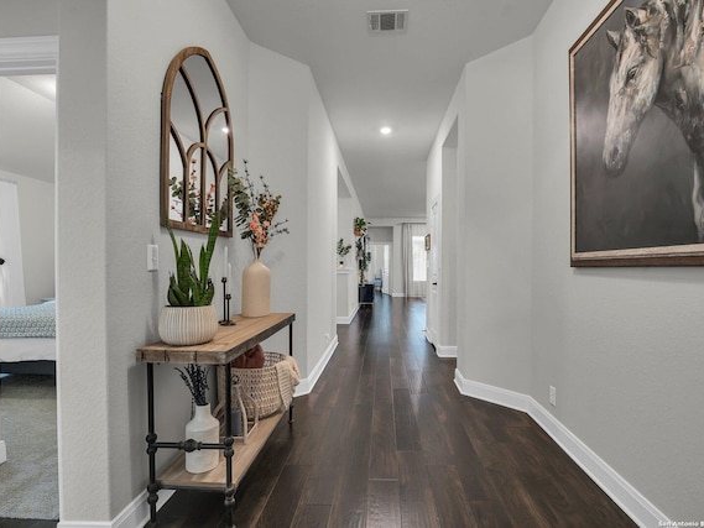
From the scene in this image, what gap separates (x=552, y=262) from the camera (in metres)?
2.38

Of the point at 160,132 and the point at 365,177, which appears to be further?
the point at 365,177

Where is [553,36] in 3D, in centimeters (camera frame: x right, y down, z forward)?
(134, -151, 237)

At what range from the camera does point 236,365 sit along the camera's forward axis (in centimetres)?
217

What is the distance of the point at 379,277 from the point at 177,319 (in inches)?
502

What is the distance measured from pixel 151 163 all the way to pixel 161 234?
1.04 feet

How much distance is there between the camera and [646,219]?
4.88 feet

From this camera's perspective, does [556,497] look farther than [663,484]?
Yes

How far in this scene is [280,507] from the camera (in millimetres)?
1670

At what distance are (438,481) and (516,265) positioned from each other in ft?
5.55

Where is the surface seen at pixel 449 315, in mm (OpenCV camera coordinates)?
(1162, 615, 4274)

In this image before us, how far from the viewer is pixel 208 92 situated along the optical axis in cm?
221

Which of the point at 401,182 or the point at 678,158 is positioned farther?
the point at 401,182

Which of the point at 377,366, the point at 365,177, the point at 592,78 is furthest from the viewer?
the point at 365,177

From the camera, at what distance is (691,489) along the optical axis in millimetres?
1268

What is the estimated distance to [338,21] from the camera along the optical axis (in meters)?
2.67

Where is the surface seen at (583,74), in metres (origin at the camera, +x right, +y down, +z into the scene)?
(1.29, -1.05, 1.98)

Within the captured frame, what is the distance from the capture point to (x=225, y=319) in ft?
7.14

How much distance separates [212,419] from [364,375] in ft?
7.04

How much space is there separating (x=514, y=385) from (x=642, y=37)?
7.58 feet

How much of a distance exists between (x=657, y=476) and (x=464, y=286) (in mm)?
1797

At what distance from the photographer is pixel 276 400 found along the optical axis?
7.16ft

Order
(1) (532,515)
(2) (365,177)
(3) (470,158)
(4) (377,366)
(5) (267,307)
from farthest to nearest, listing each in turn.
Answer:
(2) (365,177)
(4) (377,366)
(3) (470,158)
(5) (267,307)
(1) (532,515)
